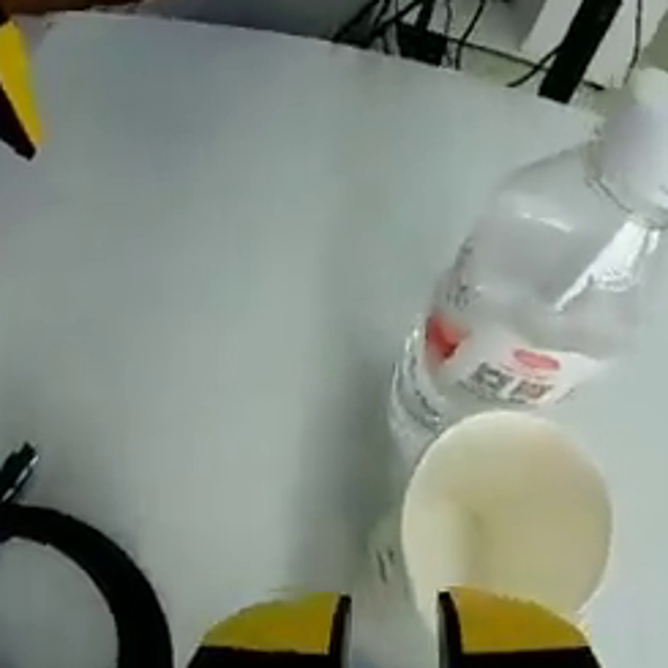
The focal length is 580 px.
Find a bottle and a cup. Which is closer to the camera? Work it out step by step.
Bottle: at (535, 309), depth ≈ 14.1 cm
Cup: at (505, 503), depth ≈ 18.4 cm
Depths: 14.1 < 18.4
Answer: bottle
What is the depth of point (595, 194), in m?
0.123
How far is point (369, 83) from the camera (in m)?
0.355
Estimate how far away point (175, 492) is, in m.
0.211
